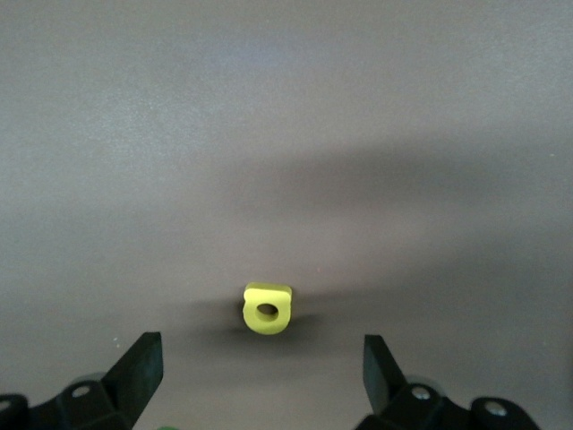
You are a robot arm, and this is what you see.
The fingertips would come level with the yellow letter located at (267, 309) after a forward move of 20 millimeters.
